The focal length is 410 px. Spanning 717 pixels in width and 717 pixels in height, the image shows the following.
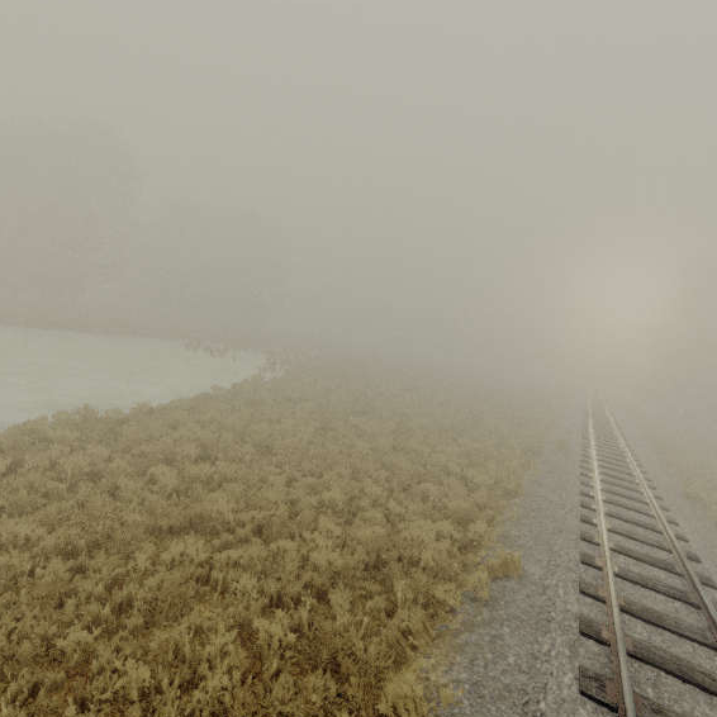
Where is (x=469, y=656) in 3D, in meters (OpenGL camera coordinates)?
(1.49, -3.98, -5.46)

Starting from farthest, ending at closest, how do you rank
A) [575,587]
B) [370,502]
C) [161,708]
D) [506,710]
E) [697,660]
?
[370,502] > [575,587] > [697,660] > [506,710] > [161,708]

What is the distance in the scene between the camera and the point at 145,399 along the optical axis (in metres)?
17.2

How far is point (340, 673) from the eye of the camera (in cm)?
549

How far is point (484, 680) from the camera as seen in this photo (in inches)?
199

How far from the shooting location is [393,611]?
6.84 meters

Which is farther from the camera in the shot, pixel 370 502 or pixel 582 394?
pixel 582 394

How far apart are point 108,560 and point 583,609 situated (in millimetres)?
7493

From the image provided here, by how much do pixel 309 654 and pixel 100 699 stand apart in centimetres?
229

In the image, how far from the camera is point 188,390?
65.8 feet

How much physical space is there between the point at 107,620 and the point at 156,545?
204cm

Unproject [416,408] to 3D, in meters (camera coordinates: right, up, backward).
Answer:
(3.28, -2.80, -22.72)

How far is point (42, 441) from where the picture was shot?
10.6 m

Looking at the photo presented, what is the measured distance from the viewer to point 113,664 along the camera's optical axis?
15.6 feet

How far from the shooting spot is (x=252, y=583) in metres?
6.40

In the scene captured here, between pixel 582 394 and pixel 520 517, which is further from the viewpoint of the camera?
pixel 582 394

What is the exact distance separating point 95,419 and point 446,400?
2036 centimetres

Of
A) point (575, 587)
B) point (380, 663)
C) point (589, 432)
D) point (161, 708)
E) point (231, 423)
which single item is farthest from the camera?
point (589, 432)

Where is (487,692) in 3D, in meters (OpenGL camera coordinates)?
(1.55, -4.00, -4.90)

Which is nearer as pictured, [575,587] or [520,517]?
[575,587]
